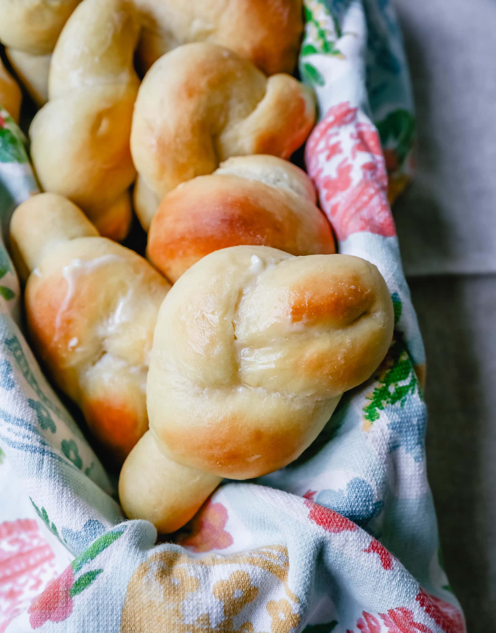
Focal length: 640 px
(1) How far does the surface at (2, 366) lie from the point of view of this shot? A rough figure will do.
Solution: It's roughly 21 centimetres from the lens.
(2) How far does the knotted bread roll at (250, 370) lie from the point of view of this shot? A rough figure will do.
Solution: It's roughly 20 centimetres from the lens.
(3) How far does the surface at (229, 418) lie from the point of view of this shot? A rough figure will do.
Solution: It's roughly 20 centimetres from the lens.
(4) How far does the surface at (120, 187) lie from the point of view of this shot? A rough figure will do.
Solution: It's roughly 27 centimetres from the lens.
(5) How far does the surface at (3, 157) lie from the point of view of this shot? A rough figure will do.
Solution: It's roughly 25 centimetres from the lens.
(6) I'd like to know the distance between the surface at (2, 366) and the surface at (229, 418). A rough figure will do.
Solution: About 8 centimetres apart.
